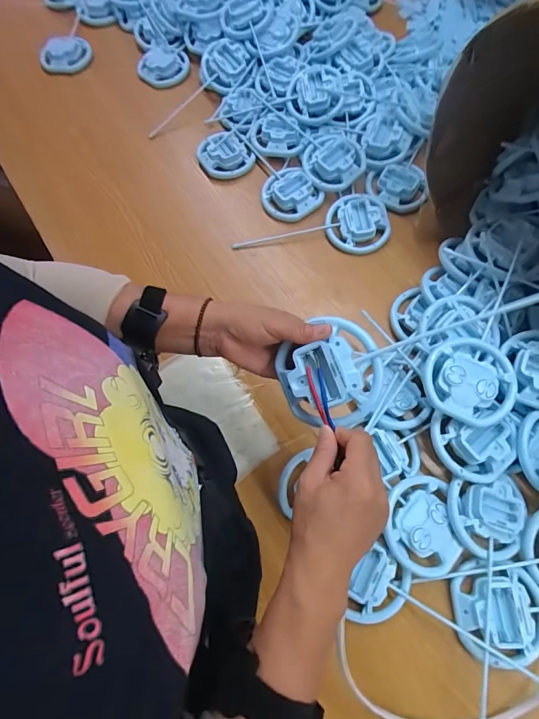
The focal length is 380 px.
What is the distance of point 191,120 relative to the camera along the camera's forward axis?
0.77 metres

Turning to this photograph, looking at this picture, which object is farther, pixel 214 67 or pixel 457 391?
pixel 214 67

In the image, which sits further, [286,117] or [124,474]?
[286,117]

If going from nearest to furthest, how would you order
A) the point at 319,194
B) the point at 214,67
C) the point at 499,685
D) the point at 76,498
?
1. the point at 76,498
2. the point at 499,685
3. the point at 319,194
4. the point at 214,67

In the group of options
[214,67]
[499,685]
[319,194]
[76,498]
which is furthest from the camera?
[214,67]

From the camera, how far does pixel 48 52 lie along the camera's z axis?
0.82 m

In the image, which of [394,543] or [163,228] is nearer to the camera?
[394,543]

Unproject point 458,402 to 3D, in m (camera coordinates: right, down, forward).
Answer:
(0.220, 0.049, 0.439)

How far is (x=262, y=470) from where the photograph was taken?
50.0 cm

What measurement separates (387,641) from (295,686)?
23.1cm

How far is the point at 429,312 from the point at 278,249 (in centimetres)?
26.8

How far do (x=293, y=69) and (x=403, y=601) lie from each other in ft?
2.87

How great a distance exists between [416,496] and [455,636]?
0.15m

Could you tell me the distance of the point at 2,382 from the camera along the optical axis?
181 millimetres

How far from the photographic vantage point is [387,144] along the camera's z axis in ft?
2.09

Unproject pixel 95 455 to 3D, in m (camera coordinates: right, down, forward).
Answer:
(-0.083, 0.046, 0.189)

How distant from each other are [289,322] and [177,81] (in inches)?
29.62

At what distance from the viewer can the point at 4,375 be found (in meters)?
0.18

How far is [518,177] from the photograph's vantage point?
527 millimetres

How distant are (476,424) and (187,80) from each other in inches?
33.96

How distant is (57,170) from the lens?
0.77 m

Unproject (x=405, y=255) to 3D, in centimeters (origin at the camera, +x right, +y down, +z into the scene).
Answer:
(21.7, -16.5, 59.9)

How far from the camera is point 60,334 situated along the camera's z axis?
0.21 meters
